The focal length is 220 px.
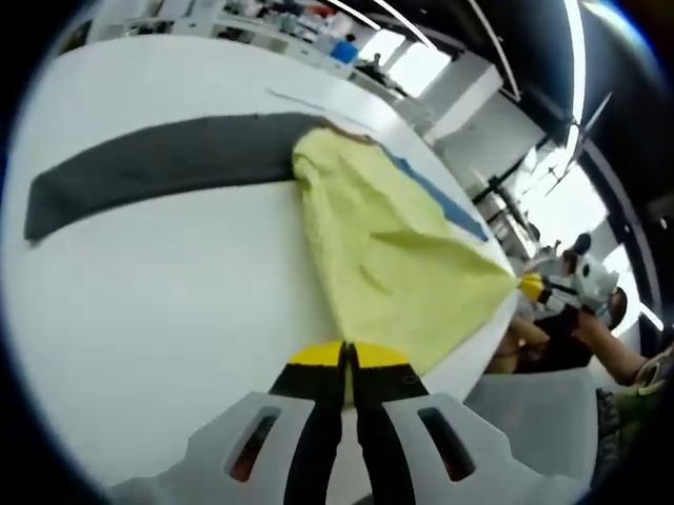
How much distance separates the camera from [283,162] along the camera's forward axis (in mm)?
234

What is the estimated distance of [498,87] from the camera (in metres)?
2.837

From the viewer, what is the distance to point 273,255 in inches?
6.49

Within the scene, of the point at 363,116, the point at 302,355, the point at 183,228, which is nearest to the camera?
the point at 302,355

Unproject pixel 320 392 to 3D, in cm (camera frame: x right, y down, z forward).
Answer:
(-0.9, 5.2, 6.7)

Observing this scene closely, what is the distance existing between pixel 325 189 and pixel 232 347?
0.569 ft

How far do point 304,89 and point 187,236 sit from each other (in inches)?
19.49

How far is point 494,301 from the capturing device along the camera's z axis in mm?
266

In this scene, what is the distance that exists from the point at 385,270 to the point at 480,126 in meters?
5.059

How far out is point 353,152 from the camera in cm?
33.2

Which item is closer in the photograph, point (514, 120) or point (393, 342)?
point (393, 342)

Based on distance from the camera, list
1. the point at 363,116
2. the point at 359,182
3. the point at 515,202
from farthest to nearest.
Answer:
the point at 515,202 > the point at 363,116 > the point at 359,182

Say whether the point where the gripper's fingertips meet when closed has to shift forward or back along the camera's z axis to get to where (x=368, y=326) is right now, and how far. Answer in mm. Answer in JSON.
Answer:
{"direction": "forward", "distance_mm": 34}

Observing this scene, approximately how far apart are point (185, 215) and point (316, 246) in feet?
0.358

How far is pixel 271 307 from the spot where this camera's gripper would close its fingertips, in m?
0.051

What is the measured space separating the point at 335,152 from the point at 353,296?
208 millimetres

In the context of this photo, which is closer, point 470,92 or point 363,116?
point 363,116

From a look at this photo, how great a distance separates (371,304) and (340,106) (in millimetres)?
529

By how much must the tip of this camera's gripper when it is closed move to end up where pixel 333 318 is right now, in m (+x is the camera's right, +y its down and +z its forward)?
(-0.007, 0.002, 0.034)

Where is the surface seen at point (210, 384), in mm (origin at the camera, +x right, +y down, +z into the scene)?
(-76, 77, 90)

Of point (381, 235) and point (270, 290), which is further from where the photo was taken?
point (381, 235)

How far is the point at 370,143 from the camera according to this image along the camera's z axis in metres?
0.411

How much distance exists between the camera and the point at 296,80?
1.555 feet

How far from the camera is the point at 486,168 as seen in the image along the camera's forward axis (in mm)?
3648

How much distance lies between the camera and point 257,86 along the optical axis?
1.090 ft

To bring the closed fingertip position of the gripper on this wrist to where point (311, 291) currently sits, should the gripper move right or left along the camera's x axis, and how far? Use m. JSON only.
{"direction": "left", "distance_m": 0.023}

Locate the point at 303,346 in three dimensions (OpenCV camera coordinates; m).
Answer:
(-0.028, 0.066, 0.136)
